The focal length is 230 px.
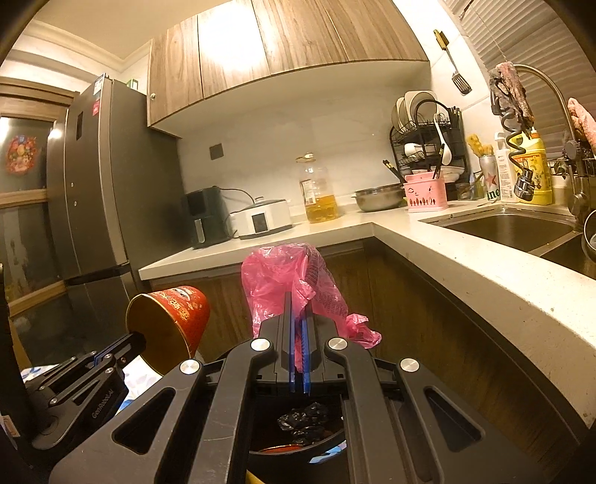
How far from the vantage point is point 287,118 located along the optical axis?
3.982ft

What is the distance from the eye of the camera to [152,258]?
3.127 feet

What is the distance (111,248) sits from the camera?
28.10 inches

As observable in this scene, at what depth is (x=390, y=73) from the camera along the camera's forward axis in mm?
919

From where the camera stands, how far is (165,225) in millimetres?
1101

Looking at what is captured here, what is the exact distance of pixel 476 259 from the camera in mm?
216

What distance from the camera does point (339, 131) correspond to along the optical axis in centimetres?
120.3

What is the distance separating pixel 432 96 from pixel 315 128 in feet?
2.258

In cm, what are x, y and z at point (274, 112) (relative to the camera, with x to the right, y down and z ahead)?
(-13.2, -78.4, 121.2)

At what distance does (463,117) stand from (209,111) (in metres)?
1.281

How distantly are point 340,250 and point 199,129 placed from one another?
118.4 cm

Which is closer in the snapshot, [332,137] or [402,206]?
[402,206]

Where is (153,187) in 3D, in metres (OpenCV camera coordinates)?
(-0.759, -0.298, 1.029)

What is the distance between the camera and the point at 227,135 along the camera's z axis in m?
1.266

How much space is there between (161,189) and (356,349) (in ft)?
4.353

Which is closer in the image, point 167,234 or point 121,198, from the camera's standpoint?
point 121,198

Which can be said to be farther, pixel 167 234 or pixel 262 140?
pixel 262 140

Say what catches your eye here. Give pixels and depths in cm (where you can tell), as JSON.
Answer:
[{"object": "cup", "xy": [179, 317], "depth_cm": 14.9}, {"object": "pink bag", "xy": [294, 279], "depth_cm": 12.8}, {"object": "L-shaped counter", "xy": [466, 268], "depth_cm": 20.7}, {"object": "sink", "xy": [514, 227]}]
